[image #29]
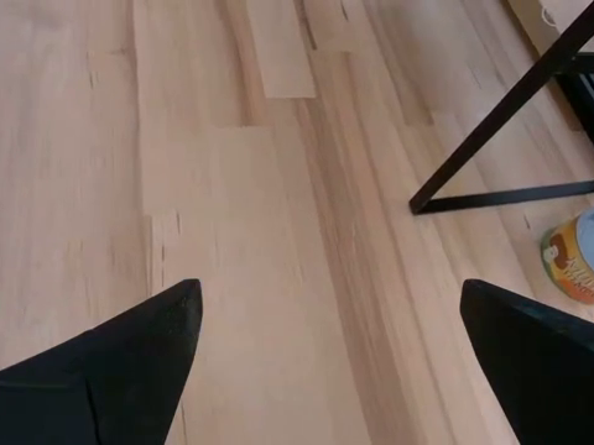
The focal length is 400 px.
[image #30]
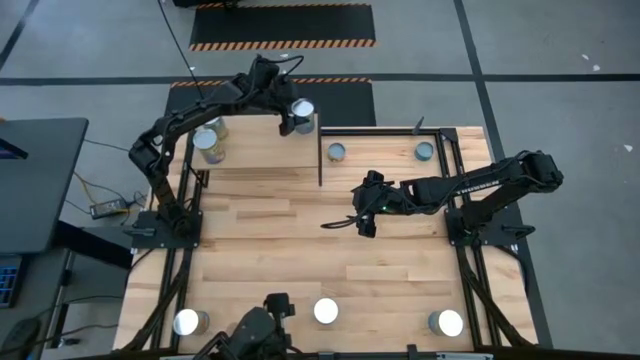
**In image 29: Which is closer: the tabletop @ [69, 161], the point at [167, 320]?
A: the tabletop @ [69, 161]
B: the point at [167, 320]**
B

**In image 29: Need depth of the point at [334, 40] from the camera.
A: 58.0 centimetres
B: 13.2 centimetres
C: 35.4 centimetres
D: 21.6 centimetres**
C

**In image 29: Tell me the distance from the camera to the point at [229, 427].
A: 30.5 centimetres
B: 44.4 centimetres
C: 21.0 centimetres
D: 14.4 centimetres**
C

